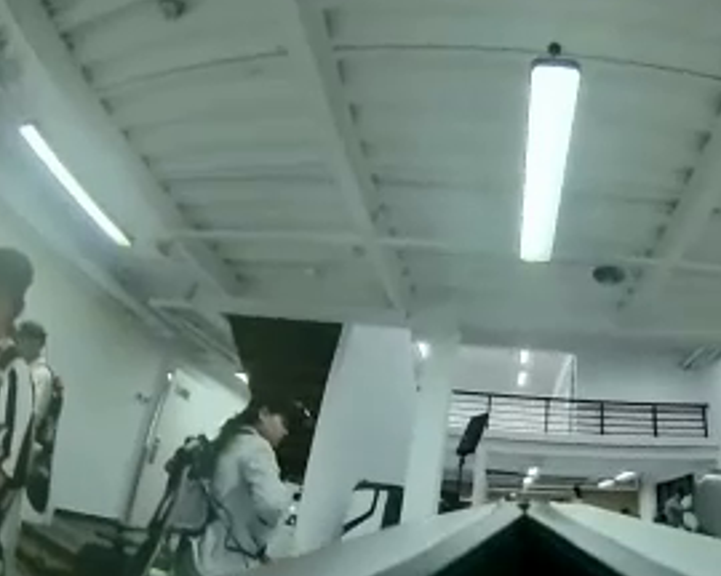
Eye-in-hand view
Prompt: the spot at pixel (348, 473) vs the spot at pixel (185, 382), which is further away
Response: the spot at pixel (185, 382)

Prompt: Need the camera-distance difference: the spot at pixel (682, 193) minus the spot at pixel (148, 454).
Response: approximately -8.7 ft

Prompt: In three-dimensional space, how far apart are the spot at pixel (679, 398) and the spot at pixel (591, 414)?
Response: approximately 5.0 ft

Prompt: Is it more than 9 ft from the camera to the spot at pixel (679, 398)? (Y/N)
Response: Y

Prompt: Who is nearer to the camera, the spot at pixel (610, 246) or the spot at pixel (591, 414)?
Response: the spot at pixel (610, 246)

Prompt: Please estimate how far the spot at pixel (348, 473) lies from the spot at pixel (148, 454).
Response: approximately 8.1 ft

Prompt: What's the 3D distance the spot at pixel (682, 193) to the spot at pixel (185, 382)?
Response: approximately 16.6 ft

